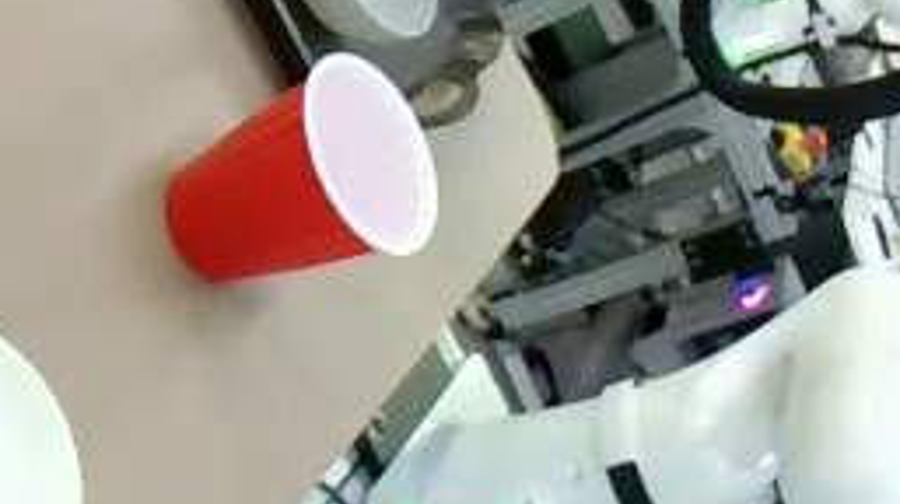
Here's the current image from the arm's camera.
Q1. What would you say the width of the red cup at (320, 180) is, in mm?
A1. I'd put it at 77 mm.

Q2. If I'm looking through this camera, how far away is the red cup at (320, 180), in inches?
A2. It's 21.4 in away.

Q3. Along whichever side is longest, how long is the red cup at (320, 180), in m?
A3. It measures roughly 0.124 m.

